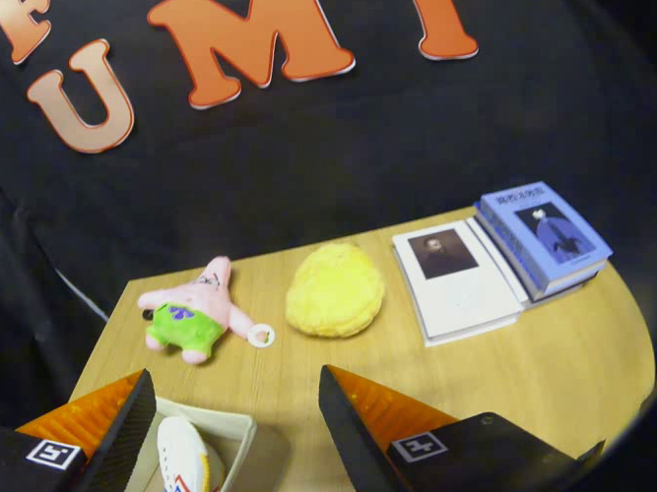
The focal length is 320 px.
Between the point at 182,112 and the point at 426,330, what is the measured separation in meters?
0.676

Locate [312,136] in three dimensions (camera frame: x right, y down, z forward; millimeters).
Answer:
(-23, -270, 663)

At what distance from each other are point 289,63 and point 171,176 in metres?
0.414

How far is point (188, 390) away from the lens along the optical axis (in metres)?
0.460

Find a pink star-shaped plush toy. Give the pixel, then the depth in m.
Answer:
[197,307], 0.493 m

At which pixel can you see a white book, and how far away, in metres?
(462, 281), 0.522 metres

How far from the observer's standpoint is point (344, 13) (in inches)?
19.00

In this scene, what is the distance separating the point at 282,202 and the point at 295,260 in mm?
166

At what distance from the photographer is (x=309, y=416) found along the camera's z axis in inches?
15.74

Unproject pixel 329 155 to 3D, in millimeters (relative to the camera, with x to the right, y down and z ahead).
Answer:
(10, -227, 698)

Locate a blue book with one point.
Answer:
[543,236]

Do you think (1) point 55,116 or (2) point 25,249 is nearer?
(1) point 55,116

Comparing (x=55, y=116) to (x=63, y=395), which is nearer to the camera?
(x=55, y=116)

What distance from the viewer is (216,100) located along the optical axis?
23.17 inches

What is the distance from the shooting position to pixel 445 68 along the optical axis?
57.6 centimetres

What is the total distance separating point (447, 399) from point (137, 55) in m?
0.912

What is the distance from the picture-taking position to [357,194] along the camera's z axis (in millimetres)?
764

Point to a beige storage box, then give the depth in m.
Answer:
(256, 465), 0.335 m

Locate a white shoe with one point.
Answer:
[183, 477]

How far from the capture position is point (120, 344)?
565 mm

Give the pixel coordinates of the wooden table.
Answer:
(532, 377)

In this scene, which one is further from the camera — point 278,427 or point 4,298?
point 4,298

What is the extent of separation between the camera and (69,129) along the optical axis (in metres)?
0.572
